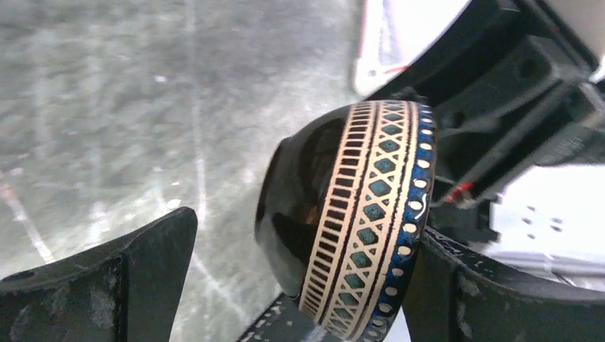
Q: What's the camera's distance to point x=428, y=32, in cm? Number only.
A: 63.4
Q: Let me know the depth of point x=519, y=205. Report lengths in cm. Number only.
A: 40.6
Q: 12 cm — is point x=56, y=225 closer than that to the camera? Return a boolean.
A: false
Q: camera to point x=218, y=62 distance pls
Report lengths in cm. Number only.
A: 30.4
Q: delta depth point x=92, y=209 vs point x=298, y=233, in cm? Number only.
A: 9.1
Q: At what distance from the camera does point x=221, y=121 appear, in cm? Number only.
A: 30.1
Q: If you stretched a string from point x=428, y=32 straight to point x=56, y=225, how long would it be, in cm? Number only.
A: 64.4
